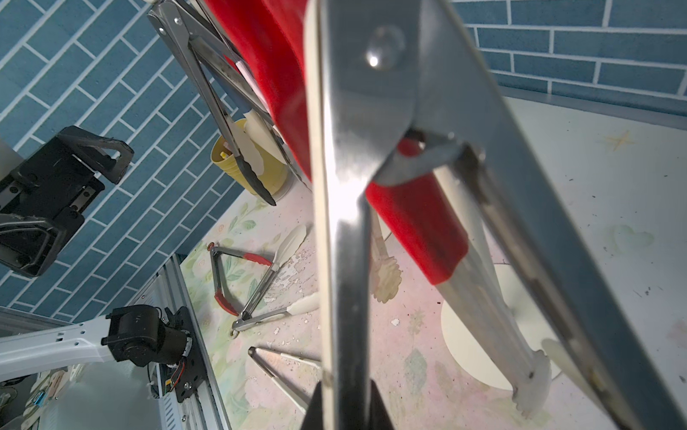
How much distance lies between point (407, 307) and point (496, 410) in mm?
150

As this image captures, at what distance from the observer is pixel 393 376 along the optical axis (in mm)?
382

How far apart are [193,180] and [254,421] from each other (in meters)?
0.57

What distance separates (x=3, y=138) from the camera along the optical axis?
537 mm

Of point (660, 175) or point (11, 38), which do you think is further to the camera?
point (11, 38)

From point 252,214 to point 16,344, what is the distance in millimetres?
448

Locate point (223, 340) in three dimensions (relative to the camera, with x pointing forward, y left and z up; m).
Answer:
(0.560, 0.240, -0.235)

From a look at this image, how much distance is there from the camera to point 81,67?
56.4 centimetres

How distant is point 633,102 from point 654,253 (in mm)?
224

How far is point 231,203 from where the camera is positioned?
861mm

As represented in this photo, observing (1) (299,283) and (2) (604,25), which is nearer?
(2) (604,25)

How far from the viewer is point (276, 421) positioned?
1.401 feet

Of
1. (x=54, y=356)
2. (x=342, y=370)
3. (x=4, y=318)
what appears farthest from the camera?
(x=4, y=318)

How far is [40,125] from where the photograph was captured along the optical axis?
560 mm

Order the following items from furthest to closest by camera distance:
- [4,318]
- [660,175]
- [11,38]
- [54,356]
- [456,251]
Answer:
[4,318] → [11,38] → [54,356] → [660,175] → [456,251]

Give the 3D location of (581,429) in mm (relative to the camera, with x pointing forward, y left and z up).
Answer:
(278, -233, -197)

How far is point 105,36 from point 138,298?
1.964 feet

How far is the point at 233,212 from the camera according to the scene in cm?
77.2

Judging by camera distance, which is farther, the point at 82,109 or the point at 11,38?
the point at 82,109

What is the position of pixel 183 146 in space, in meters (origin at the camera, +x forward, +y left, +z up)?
(0.724, 0.405, 0.160)

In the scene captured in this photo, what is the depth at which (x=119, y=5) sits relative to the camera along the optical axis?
1.845ft

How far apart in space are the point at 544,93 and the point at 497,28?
131 mm

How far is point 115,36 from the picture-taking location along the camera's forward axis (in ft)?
1.89
